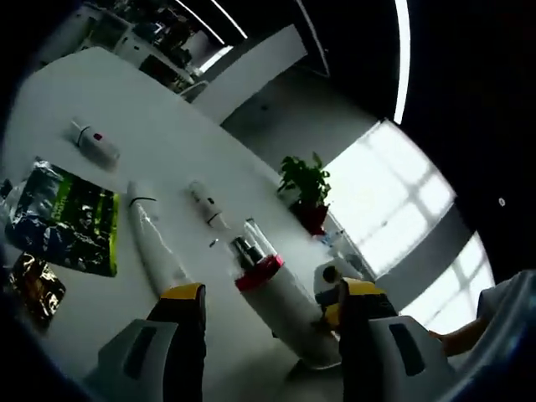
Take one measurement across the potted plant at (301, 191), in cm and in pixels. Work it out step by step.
Real span ≈ 31.0 cm
Edges: (278, 189), (327, 195)
Apparent span = √((327 − 278)² + (195 − 189)²) = 49 px
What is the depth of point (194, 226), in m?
0.289
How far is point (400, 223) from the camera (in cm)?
195.3
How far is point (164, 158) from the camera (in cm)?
33.6
